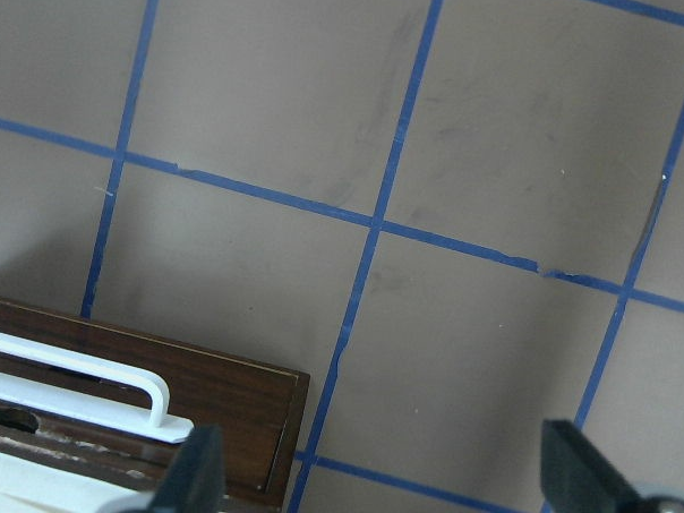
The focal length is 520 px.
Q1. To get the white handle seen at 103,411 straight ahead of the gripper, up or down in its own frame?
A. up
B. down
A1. B

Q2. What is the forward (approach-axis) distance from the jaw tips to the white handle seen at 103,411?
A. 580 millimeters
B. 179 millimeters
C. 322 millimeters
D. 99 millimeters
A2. B

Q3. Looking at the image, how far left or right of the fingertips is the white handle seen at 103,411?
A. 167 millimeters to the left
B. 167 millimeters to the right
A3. A

